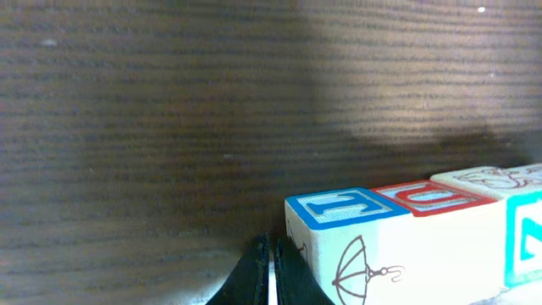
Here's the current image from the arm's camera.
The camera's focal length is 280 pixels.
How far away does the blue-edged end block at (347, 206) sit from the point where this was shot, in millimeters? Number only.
85

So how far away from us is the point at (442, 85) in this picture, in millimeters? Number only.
109

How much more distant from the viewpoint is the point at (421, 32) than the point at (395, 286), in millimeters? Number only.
26

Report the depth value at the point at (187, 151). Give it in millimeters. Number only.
88

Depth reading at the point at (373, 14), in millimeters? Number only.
98

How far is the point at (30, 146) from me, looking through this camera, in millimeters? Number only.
77

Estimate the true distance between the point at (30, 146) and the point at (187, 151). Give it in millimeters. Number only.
43

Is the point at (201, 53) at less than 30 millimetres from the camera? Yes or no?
no

